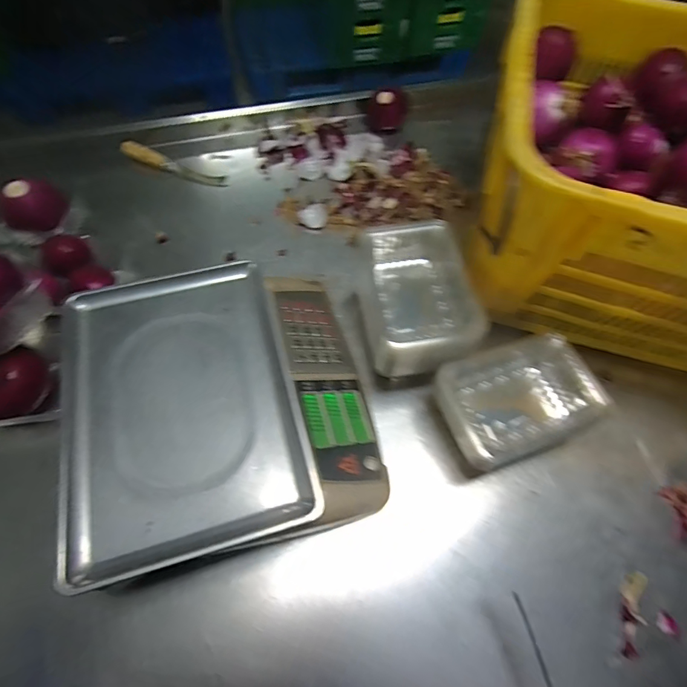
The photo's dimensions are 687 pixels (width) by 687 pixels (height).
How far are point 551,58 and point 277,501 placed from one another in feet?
2.24

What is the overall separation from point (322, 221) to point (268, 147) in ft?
0.82

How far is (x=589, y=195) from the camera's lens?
0.38 metres

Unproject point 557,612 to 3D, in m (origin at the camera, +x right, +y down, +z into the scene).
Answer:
(0.250, 0.314, 0.475)

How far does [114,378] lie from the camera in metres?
0.48

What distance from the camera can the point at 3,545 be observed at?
0.54 meters

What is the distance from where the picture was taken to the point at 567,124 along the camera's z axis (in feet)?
1.81

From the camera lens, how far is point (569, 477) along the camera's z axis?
540 millimetres

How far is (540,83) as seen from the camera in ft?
1.86

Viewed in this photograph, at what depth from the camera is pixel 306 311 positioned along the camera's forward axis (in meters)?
0.59

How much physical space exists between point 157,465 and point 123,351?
154mm

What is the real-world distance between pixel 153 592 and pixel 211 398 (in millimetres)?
247

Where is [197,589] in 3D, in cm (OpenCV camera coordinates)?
(-17.4, 29.4, 48.6)

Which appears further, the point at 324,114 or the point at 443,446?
the point at 324,114

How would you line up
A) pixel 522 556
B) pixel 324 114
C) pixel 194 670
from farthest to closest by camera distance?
1. pixel 324 114
2. pixel 522 556
3. pixel 194 670

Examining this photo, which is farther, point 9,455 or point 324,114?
point 324,114

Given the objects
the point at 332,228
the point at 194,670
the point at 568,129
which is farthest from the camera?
the point at 332,228

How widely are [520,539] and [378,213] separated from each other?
551 mm

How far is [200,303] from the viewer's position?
53.9 cm

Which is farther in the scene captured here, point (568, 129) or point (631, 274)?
point (568, 129)

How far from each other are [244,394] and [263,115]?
0.71 m

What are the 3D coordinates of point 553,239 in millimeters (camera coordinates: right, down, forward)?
(232, -115, 451)

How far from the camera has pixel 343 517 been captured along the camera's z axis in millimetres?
468
